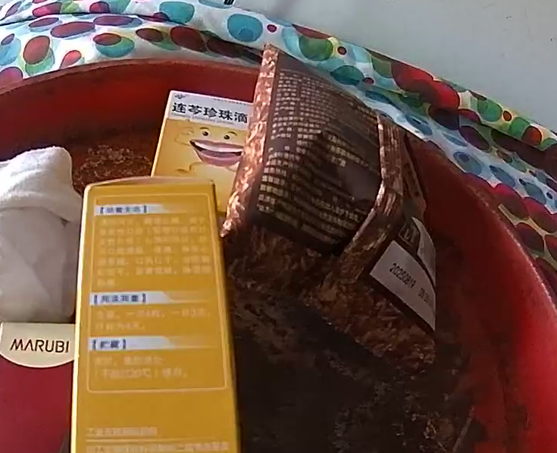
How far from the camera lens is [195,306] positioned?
0.09m

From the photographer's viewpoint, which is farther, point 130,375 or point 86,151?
point 86,151

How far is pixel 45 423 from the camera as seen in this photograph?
4.31 inches

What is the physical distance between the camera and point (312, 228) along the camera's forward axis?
0.15 meters

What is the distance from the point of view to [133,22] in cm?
29.5

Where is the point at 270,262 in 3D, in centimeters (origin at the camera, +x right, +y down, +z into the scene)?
(-0.2, 1.2, 15.0)

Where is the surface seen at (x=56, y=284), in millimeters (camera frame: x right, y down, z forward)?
(-73, 18, 140)

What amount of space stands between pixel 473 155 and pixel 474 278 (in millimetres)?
145

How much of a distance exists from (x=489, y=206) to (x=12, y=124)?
9.78 inches

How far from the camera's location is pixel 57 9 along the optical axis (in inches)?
12.00

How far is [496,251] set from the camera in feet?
0.74

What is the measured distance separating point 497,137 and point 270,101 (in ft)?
0.92

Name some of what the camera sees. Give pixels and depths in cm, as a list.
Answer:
- white sock ball [12,246]: 12.8 cm
- tall yellow box [156,380]: 7.8 cm
- maroon MARUBI box [26,402]: 11.1 cm
- red tray [541,380]: 18.7 cm
- brown packet [315,176]: 15.8 cm

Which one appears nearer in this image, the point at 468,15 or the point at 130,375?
the point at 130,375

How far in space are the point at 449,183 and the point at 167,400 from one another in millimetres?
209

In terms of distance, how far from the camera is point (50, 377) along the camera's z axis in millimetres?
119

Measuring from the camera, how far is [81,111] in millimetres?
230
